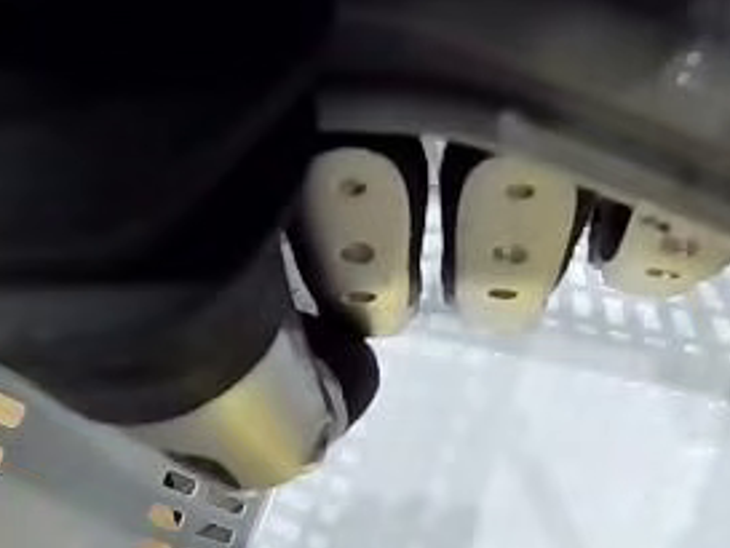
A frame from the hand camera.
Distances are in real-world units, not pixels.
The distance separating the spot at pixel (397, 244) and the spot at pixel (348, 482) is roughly 10.7 inches.
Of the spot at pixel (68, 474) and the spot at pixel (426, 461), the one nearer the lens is the spot at pixel (68, 474).
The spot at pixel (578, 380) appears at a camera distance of 13.5 inches.
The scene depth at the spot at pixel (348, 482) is 13.9 inches.
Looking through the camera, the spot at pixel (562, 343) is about 13.7 inches away.
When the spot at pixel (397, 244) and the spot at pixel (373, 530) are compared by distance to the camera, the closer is the spot at pixel (397, 244).
